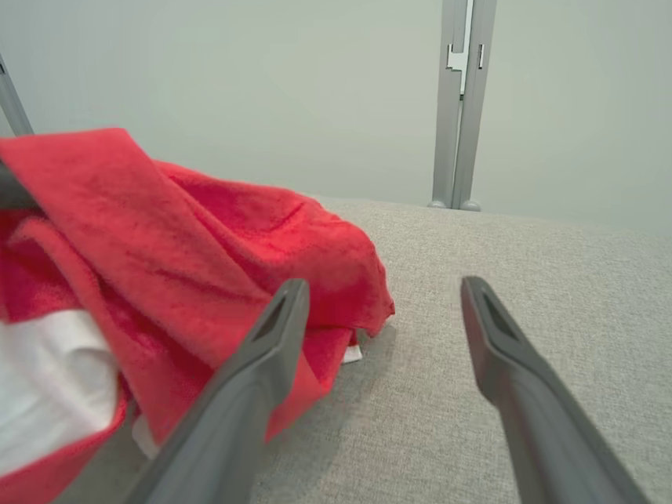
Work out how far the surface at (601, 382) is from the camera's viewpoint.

Around 192 millimetres.

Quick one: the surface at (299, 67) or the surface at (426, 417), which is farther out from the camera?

The surface at (299, 67) sits farther back.

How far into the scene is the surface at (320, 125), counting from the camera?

Around 670 millimetres.

